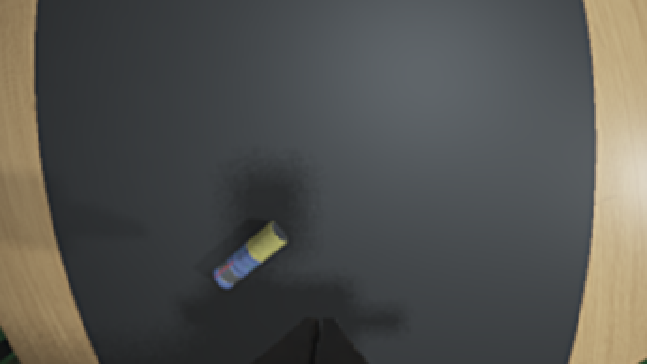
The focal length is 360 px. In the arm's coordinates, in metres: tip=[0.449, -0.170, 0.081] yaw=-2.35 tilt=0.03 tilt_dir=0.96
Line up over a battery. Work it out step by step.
Battery: pixel (250, 256)
Going straight down, the gripper lands at: (335, 249)
Offset right in the picture ≈ -0.047 m
Offset up in the picture ≈ 0.000 m
Picture right, in the arm's axes = (cos(yaw), sin(yaw)) = (cos(-2.35), sin(-2.35)) = (-0.703, -0.711)
Picture up, in the arm's axes = (-sin(yaw), cos(yaw)) = (0.711, -0.703)
Move = offset right × picture right + offset up × picture up = -0.047 × (-0.703, -0.711) + 0.000 × (0.711, -0.703) = (0.033, 0.033) m
Target = tip + move = (0.449, -0.170) + (0.033, 0.033) = (0.482, -0.137) m
Length of the move = √(0.033² + 0.033²) = 0.047 m
Already lined up (within 0.02 m)? 0.047 ≥ 0.02, so no
